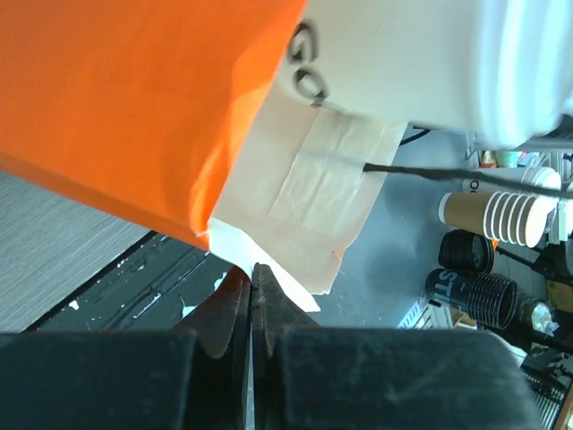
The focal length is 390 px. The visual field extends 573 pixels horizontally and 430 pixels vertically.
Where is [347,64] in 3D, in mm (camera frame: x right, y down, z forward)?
(26, -65, 170)

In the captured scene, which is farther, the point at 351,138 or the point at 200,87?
the point at 351,138

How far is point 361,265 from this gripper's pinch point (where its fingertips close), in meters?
0.515

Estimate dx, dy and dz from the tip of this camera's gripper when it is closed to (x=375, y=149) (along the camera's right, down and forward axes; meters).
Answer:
(0.064, -0.056, 0.072)

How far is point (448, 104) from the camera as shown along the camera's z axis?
148 millimetres

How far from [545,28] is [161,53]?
0.398 feet

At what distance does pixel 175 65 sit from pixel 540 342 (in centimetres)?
369.5

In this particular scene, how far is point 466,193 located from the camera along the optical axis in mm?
782

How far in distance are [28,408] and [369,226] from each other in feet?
2.071

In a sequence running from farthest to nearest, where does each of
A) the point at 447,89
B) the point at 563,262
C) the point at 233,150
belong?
1. the point at 563,262
2. the point at 447,89
3. the point at 233,150

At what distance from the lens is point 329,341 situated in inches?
1.32

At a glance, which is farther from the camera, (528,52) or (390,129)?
(390,129)

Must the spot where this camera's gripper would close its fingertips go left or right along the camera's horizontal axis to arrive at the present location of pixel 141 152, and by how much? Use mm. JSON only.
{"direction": "left", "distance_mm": 33}

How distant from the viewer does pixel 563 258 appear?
1.934m

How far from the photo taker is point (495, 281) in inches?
28.42

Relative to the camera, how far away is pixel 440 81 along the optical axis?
14.4 cm

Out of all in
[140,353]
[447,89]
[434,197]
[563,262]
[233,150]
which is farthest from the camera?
[563,262]

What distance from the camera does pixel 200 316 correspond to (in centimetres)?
8.5

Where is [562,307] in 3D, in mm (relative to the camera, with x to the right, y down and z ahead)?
(2212, 746, 3259)

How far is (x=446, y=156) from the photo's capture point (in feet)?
2.573

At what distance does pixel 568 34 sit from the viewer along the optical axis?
0.423 feet

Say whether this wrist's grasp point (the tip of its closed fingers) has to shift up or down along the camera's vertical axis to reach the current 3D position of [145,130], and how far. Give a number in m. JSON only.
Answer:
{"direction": "up", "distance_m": 0.047}

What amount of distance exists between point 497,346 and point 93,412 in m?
0.034

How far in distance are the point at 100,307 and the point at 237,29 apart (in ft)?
1.058

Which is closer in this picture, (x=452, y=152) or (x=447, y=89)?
(x=447, y=89)

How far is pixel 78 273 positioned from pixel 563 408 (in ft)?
9.523

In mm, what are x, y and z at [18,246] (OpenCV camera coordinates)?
(-223, 26, 303)
